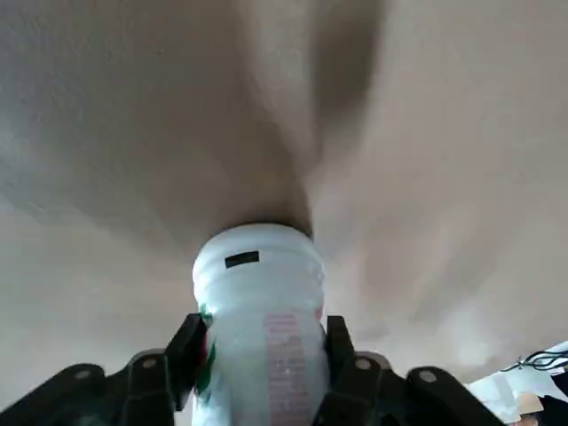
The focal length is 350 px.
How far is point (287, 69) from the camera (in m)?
0.095
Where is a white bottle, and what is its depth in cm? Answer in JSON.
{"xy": [259, 272], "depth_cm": 13.8}
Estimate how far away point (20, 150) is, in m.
0.103
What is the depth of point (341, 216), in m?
0.160
